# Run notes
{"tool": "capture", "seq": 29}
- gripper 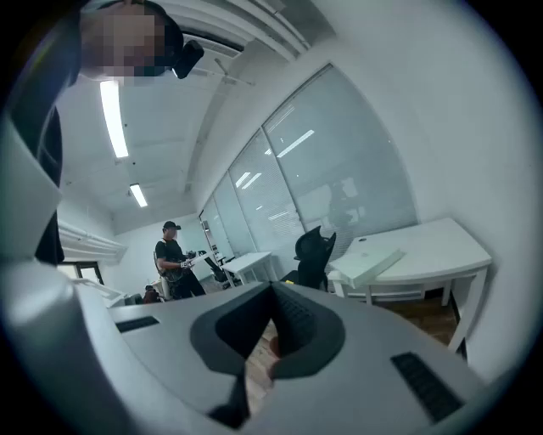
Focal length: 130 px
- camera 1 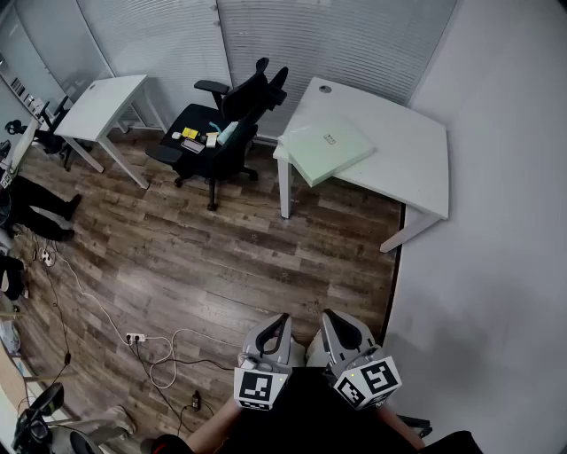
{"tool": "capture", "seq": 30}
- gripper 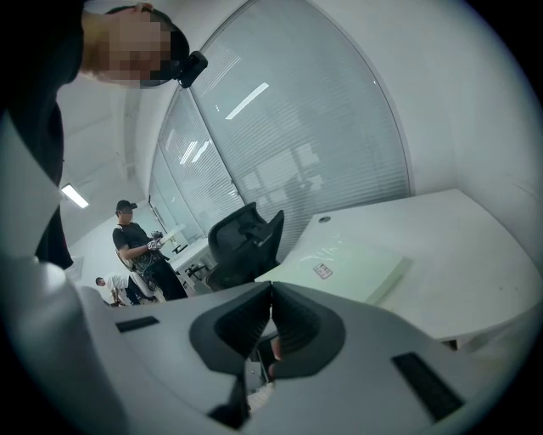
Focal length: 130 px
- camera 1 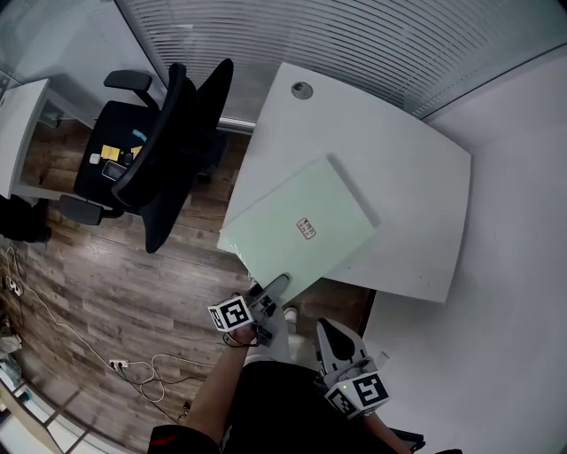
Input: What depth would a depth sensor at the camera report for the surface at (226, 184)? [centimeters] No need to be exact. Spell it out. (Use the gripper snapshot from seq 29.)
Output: Two hundred thirty-nine centimetres.
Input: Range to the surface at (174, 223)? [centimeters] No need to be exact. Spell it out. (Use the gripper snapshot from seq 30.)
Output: Two hundred twenty-nine centimetres.
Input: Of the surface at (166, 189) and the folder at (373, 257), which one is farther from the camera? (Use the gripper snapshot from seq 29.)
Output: The surface at (166, 189).
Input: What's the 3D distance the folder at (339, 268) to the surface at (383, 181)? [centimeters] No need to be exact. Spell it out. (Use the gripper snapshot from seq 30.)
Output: Fifty-four centimetres.
